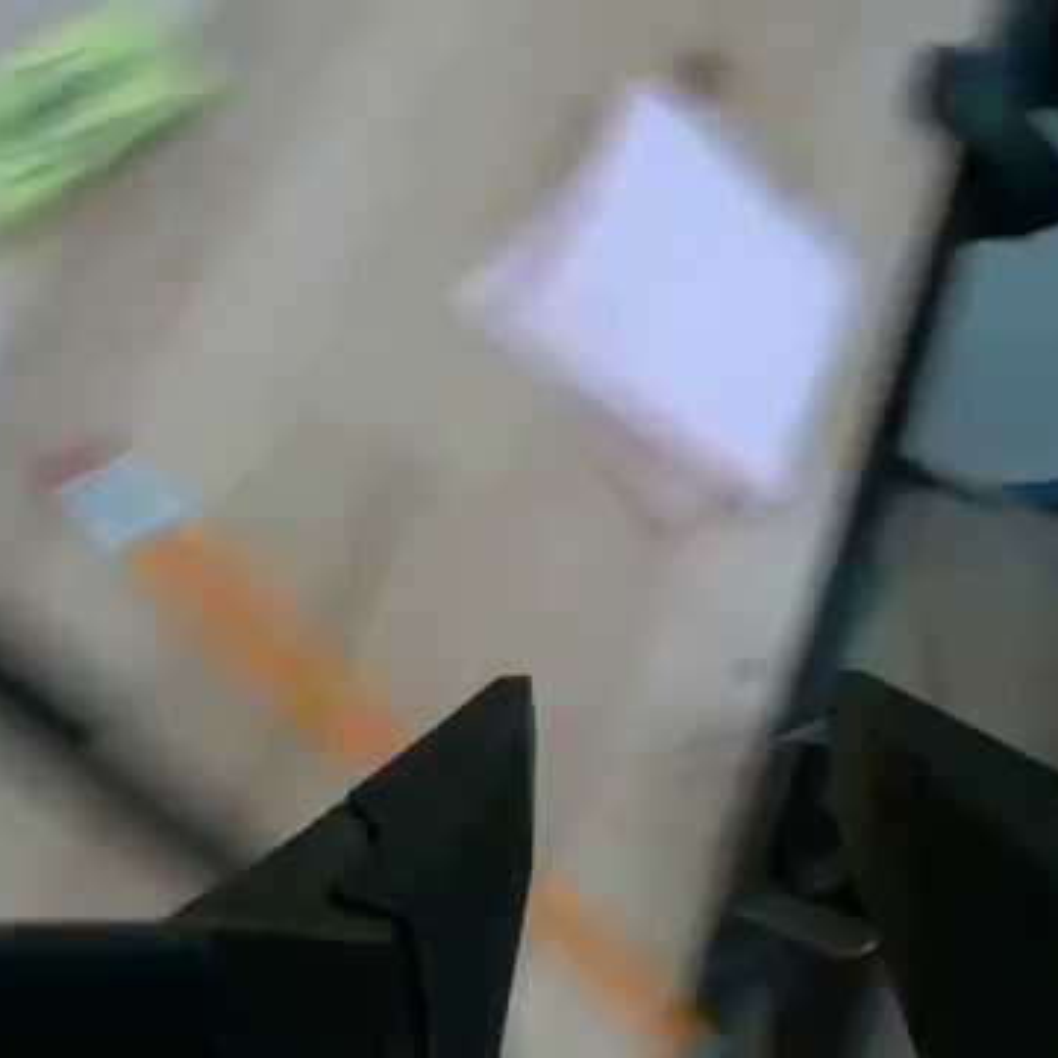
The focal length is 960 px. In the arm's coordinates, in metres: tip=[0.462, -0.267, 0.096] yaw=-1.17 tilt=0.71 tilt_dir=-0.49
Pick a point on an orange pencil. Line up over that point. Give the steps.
Orange pencil: at (265, 662)
Spot straight below the gripper: (395, 669)
Offset right in the image ≈ -0.023 m
Offset up in the image ≈ 0.001 m
Image right, in the arm's axes = (cos(yaw), sin(yaw)) = (cos(-1.17), sin(-1.17)) = (0.390, -0.921)
Image up, in the arm's axes = (-sin(yaw), cos(yaw)) = (0.921, 0.390)
Move = offset right × image right + offset up × image up = -0.023 × (0.390, -0.921) + 0.001 × (0.921, 0.390) = (-0.008, 0.022) m
Target = tip + move = (0.462, -0.267) + (-0.008, 0.022) = (0.454, -0.245) m
Distance to move = √((-0.008)² + 0.022²) = 0.023 m
Already lined up (within 0.02 m)? 0.023 ≥ 0.02, so no
